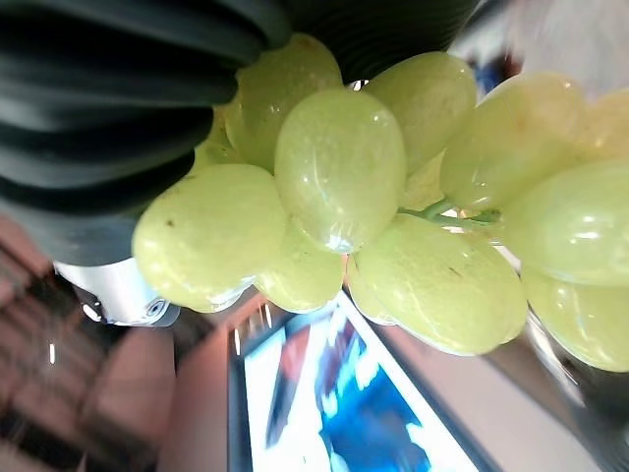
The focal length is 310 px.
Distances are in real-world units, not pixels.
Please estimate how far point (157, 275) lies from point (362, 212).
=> 4.0 cm.
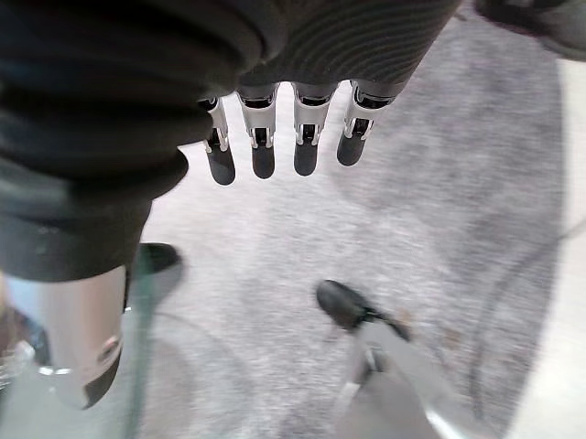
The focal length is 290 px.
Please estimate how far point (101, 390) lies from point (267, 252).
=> 58.2 cm.
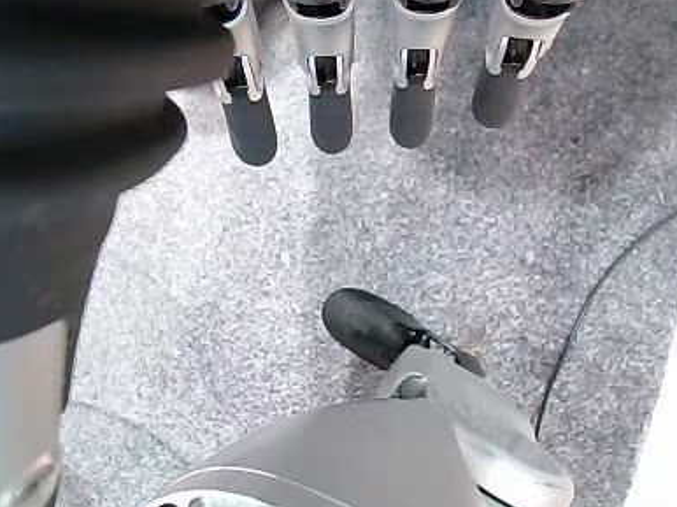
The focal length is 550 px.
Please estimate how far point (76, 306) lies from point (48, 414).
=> 1.9 cm.
